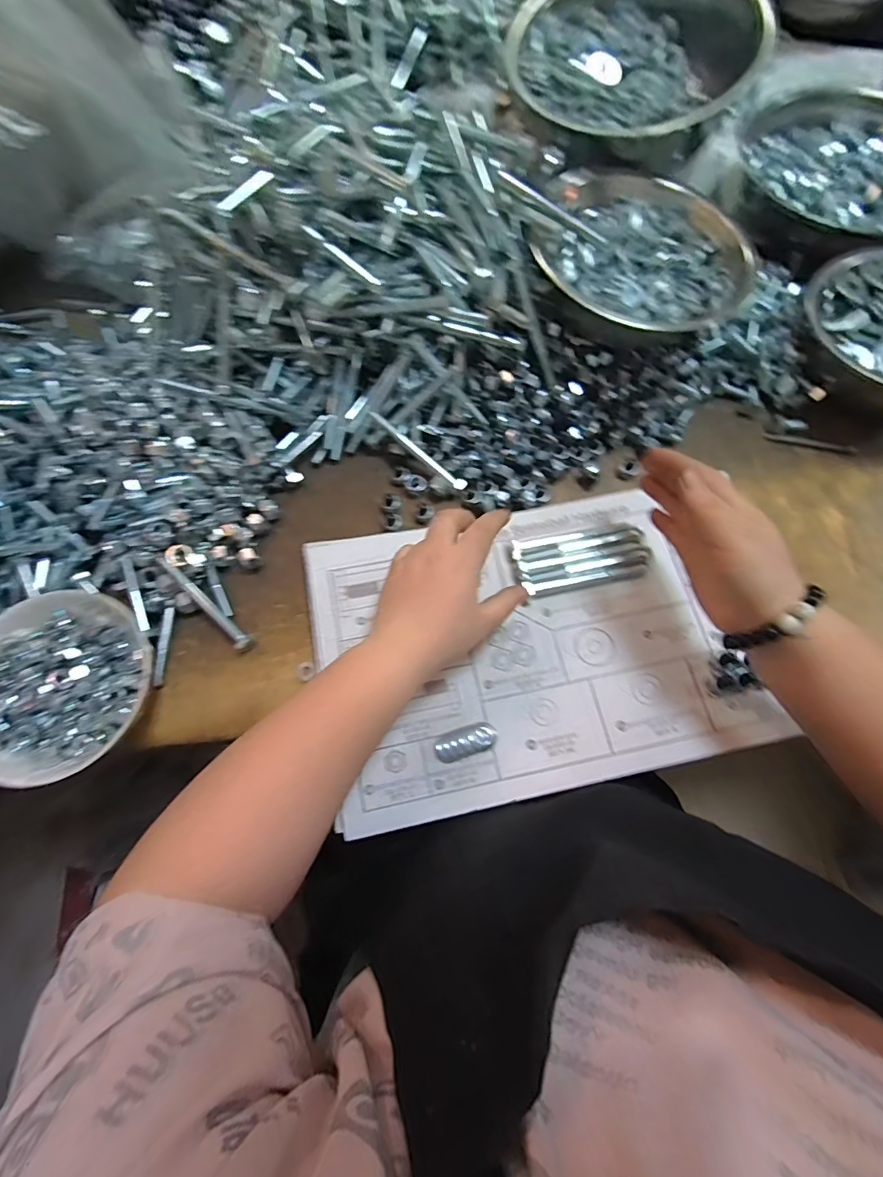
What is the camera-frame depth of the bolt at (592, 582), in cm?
39.5
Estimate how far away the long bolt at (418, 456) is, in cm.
42.8
